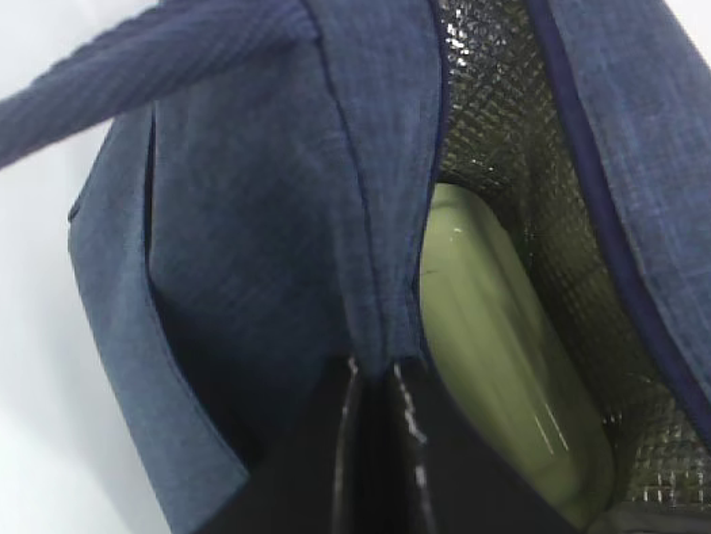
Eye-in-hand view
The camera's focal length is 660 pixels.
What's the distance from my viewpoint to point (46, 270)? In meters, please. 0.25 m
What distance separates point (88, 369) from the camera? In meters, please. 0.25 m
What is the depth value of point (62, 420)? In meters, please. 0.24 m
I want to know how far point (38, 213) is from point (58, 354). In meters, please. 0.06 m
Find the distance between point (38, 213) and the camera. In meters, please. 0.26 m
